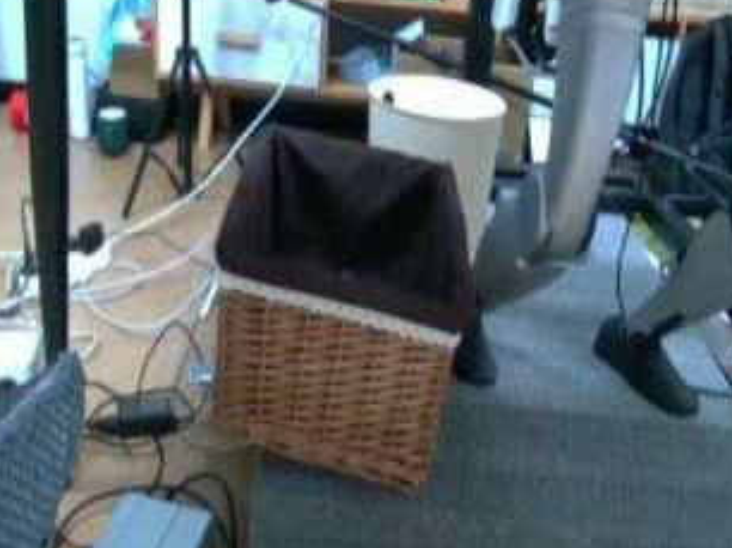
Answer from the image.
Operator: How far from the camera would you say the wicker basket is? Tell me briefly.
Robot: Depth: 97.9 cm.
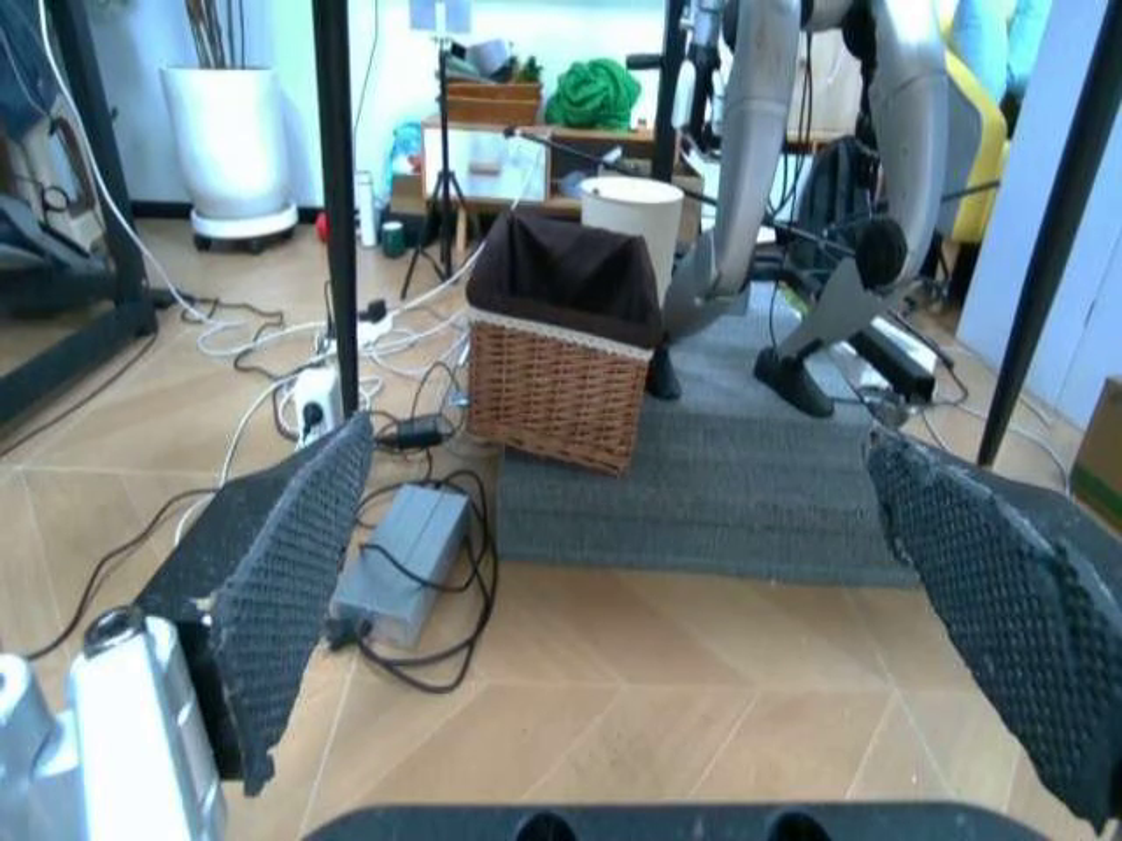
Operator: How far from the camera would you say the wicker basket @ (554, 389) is? Tell me briefly.
Robot: Depth: 94.6 cm.
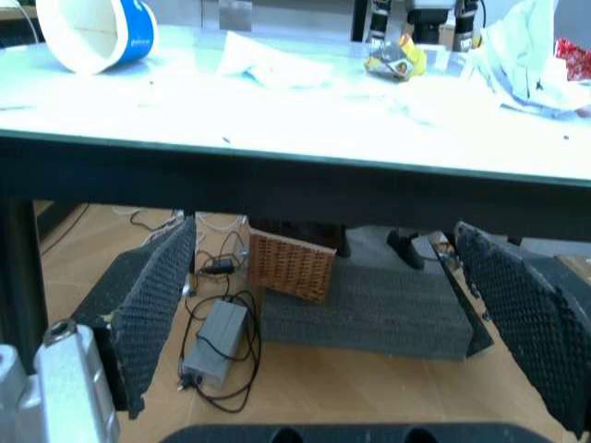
Operator: How far from the camera would you say the wicker basket is? Tell me briefly.
Robot: Depth: 105.1 cm.
